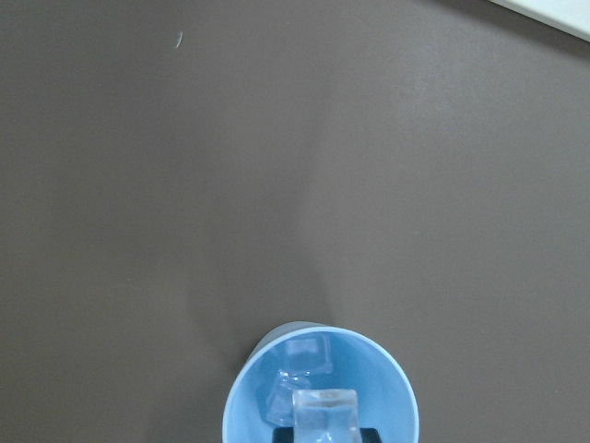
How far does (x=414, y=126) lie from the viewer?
266 mm

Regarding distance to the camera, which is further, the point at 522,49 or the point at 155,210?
the point at 522,49

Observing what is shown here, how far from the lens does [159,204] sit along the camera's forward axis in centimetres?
24.5

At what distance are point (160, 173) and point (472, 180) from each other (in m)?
0.19

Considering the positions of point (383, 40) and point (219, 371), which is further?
point (383, 40)

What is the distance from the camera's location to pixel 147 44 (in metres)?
0.25

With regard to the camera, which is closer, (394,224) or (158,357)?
(158,357)

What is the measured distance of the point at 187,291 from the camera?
24.4 cm

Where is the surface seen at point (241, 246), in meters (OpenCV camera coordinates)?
(-0.031, 0.013, 0.249)

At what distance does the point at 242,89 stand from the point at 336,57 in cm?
6.1

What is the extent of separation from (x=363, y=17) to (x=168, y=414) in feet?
0.86

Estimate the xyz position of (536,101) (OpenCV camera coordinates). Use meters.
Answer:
(0.156, -0.080, 0.277)

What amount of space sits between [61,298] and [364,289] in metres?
0.17

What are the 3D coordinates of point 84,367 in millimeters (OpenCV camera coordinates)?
(-116, 79, 234)

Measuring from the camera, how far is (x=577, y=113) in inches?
11.01

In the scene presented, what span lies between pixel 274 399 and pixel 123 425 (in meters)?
0.08

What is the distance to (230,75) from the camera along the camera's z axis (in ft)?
0.84

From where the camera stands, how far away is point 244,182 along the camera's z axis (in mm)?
252

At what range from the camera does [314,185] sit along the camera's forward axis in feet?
0.84

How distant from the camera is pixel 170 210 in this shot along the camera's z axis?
0.25 meters

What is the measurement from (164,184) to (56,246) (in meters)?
0.07
